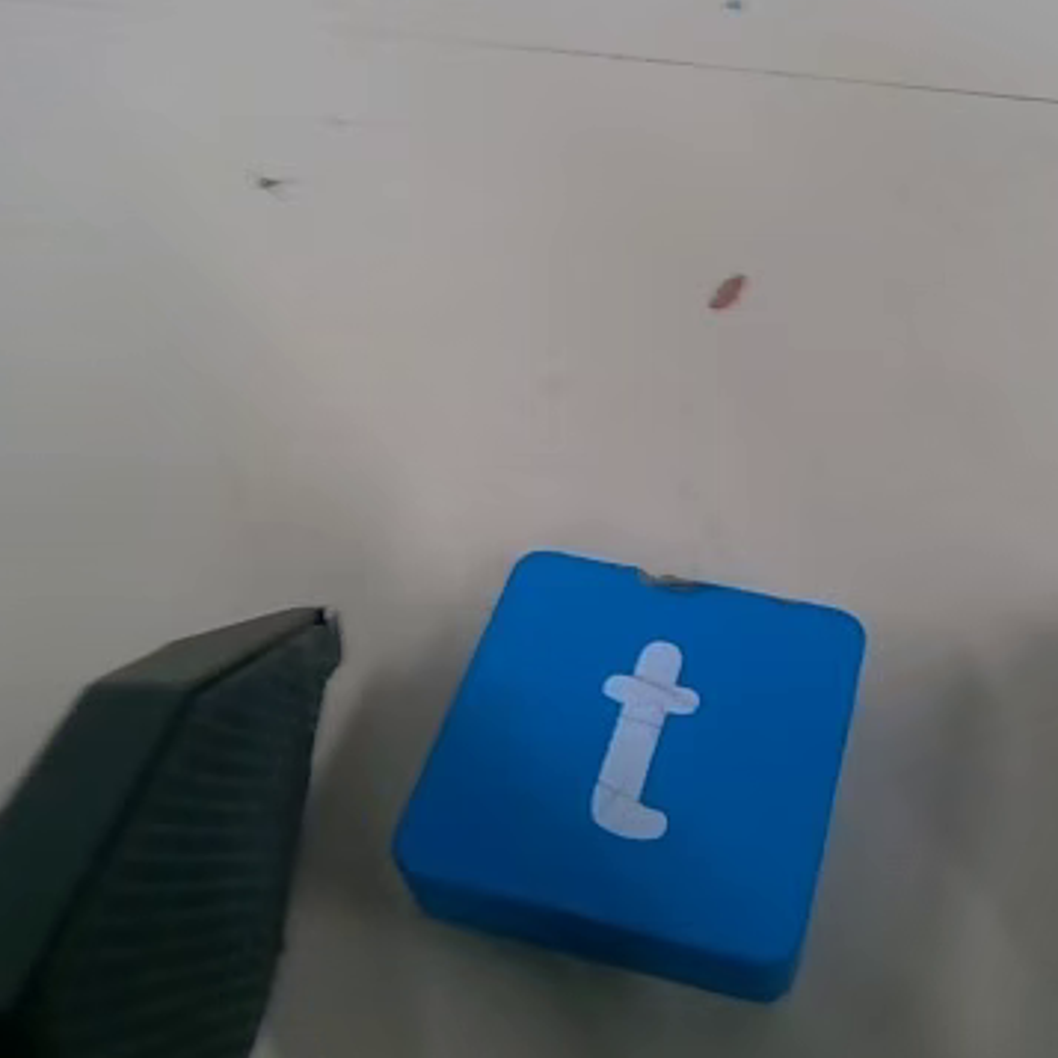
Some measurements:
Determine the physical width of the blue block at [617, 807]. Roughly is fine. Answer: Approximately 31 millimetres.
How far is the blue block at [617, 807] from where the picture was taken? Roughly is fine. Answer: Approximately 88 millimetres.
